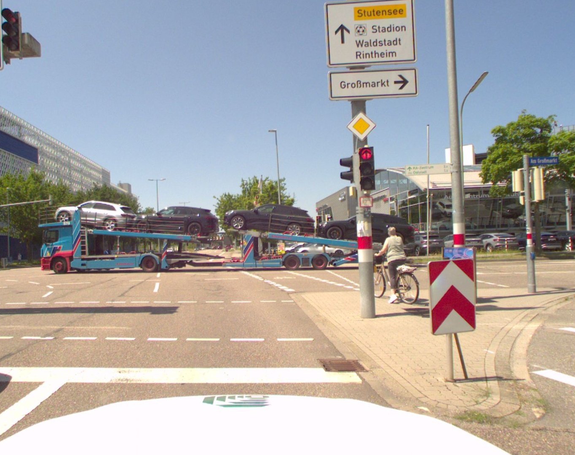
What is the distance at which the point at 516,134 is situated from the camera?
2414 centimetres

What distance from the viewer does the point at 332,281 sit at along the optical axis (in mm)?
14888

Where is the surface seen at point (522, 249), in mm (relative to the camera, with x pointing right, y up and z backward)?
(15348, -1490, -29870)

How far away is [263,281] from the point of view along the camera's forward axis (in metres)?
15.3

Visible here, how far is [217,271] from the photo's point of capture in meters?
21.1

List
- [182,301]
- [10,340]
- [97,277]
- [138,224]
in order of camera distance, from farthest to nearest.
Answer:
[138,224], [97,277], [182,301], [10,340]

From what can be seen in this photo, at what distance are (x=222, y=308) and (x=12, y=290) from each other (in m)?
9.29

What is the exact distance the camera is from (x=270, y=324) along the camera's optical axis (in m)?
7.48

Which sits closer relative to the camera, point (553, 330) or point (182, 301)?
point (553, 330)

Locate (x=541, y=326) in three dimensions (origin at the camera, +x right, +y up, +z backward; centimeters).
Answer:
(405, -161, -730)

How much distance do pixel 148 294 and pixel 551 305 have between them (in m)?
9.80

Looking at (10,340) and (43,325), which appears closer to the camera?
(10,340)

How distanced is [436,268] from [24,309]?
918cm

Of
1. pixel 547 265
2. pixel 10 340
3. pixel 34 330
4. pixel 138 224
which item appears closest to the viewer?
pixel 10 340

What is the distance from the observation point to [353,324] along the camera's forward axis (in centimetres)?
752

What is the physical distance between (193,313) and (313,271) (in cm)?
1138

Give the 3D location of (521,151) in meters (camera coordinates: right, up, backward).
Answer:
(11.59, 3.77, -22.85)

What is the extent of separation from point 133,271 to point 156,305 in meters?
14.5

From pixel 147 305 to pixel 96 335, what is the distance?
307 cm

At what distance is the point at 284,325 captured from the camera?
7.27 metres

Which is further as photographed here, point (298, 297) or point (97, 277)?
point (97, 277)

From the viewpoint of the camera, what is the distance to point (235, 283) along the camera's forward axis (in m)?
14.5

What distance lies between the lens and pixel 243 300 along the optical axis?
34.1ft
